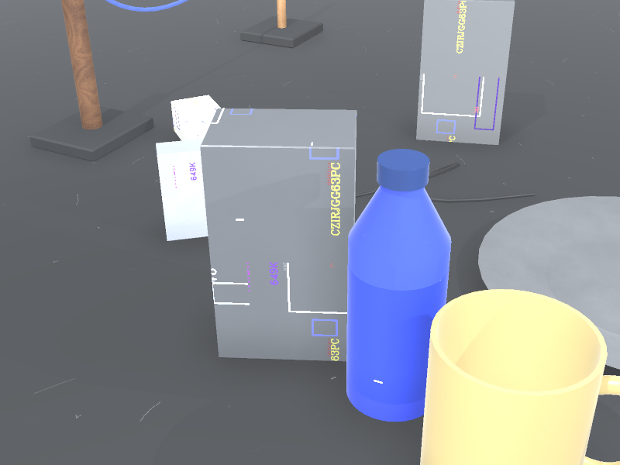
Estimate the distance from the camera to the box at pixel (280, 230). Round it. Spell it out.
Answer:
fifty-two centimetres
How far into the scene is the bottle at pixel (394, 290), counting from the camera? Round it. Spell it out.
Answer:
forty-seven centimetres
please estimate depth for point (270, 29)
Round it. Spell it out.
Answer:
one hundred twenty-five centimetres
